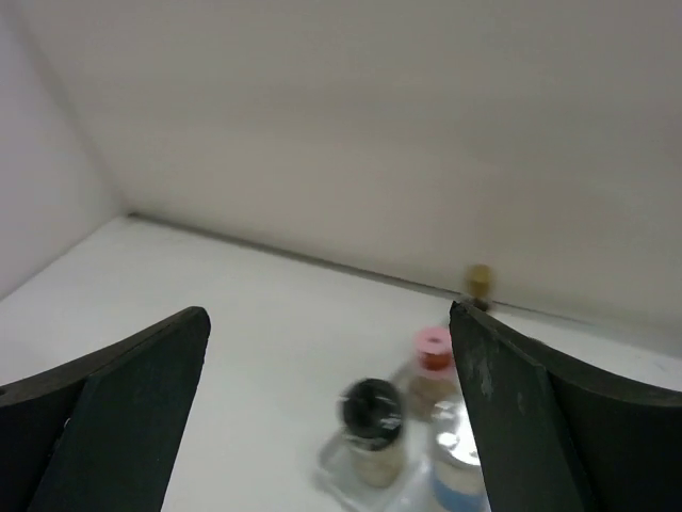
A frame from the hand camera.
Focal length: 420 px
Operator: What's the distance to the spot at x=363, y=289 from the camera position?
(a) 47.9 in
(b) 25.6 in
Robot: b
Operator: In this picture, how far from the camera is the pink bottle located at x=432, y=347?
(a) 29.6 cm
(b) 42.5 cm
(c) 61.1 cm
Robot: b
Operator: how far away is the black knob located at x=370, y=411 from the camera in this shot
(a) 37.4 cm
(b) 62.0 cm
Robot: a
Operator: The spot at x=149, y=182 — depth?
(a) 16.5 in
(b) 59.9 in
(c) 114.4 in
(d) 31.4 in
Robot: d
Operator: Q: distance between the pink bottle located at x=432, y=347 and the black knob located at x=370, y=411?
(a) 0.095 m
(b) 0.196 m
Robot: a
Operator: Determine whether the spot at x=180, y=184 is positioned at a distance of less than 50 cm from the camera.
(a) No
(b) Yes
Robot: a
